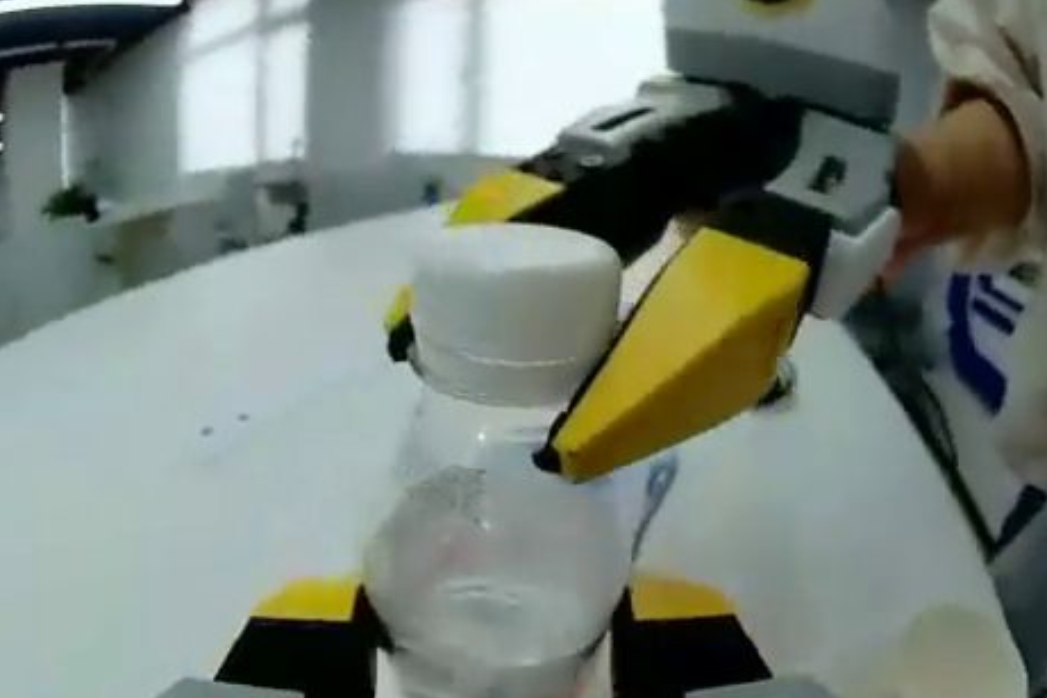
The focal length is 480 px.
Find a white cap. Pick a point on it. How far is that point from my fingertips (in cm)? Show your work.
Where the fingertips would meet: pixel (471, 559), depth ≈ 12.4 cm
White cap: pixel (514, 301), depth ≈ 6.2 cm
Ahead = object depth - fingertip depth = 6.2 - 12.4 = -6.2 cm
Right of the fingertips ≈ 0.7 cm
Down from the fingertips ≈ -6.0 cm
Distance = √(ahead² + right² + down²) = √((-6.2)² + 0.7² + (-6.0)²) = 8.7 cm
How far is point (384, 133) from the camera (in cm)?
265.8
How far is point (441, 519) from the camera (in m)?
0.081
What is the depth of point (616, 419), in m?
0.062
